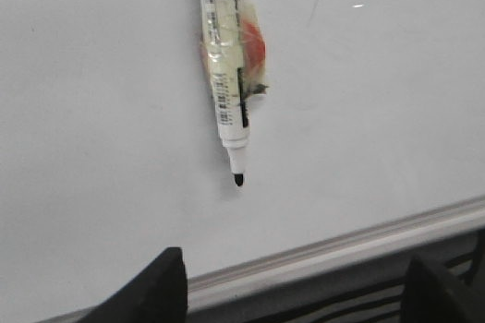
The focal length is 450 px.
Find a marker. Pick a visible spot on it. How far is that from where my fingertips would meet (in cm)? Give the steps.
Where the fingertips would meet: at (294, 281), depth ≈ 11.6 cm
Marker: at (223, 43), depth ≈ 20.6 cm
Forward = object depth − fingertip depth = 20.6 − 11.6 = 9.0 cm
Right of the fingertips ≈ -3.3 cm
Down from the fingertips ≈ -8.2 cm
Total distance = √(forward² + right² + down²) = √(9.0² + (-3.3)² + (-8.2)²) = 12.6 cm
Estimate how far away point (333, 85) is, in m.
0.25
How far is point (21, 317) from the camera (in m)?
0.25
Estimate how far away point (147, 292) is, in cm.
8.7
